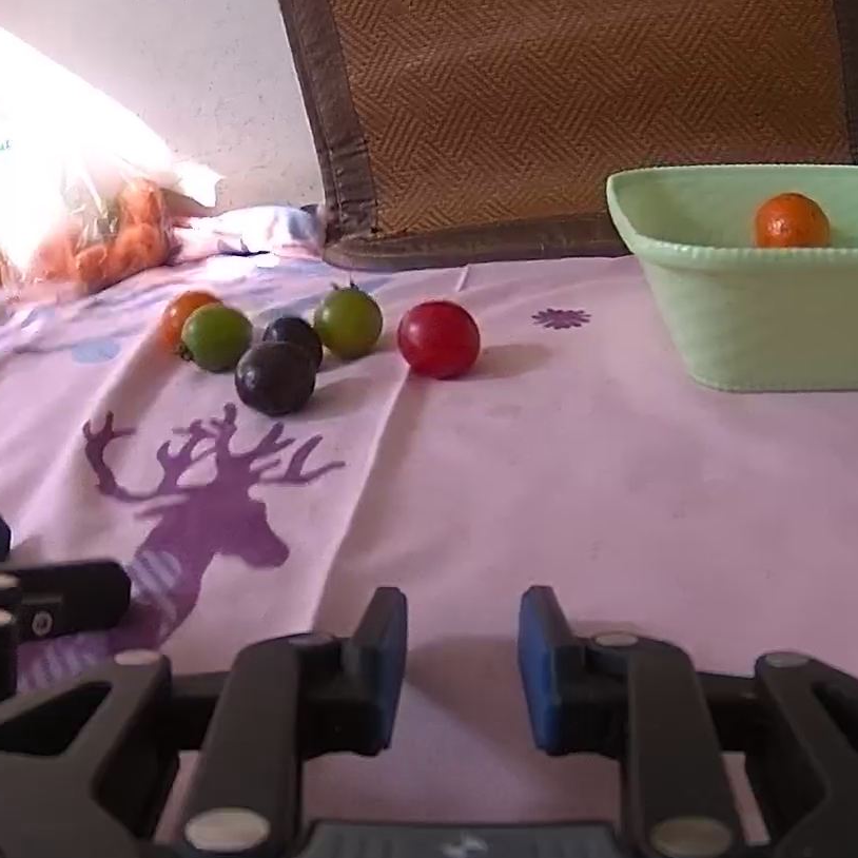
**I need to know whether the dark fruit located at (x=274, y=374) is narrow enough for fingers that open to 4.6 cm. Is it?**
Yep

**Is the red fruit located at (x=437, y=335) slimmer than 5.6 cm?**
Yep

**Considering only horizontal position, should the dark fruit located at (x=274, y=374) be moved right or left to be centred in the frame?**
Right

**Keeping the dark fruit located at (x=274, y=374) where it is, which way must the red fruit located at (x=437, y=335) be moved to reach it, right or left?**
Left

